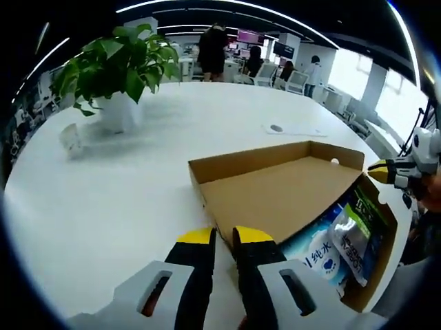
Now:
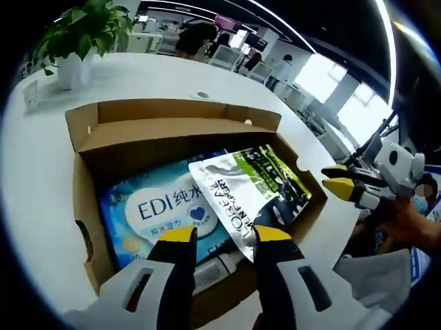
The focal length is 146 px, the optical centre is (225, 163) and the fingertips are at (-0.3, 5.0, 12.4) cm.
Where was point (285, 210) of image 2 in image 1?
[376, 243]
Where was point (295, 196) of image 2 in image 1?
[379, 228]
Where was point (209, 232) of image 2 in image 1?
[335, 274]
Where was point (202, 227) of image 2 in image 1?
[331, 273]
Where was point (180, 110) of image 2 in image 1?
[275, 158]
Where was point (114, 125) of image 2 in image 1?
[217, 186]
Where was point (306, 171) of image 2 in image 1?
[384, 204]
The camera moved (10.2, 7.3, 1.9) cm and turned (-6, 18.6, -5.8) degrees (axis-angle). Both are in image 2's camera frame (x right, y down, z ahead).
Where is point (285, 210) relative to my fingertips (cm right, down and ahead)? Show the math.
Same point in image 1: (376, 243)
Lens distortion: too large to triangulate
Depth by eye ≈ 16.4 cm
Right of the camera ≈ 7.4 cm
Down from the camera ≈ 5.9 cm
Offset = (right, down, depth) − fingertips = (7.4, 5.9, 16.4) − (-0.3, 5.0, 12.4) = (7.7, 0.9, 4.0) cm
Between the fingers? no
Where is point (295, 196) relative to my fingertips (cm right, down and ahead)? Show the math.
Same point in image 1: (379, 228)
Lens distortion: too large to triangulate
Depth by eye ≈ 18.5 cm
Right of the camera ≈ 9.9 cm
Down from the camera ≈ 4.7 cm
Offset = (right, down, depth) − fingertips = (9.9, 4.7, 18.5) − (-0.3, 5.0, 12.4) = (10.2, -0.3, 6.1) cm
Between the fingers? no
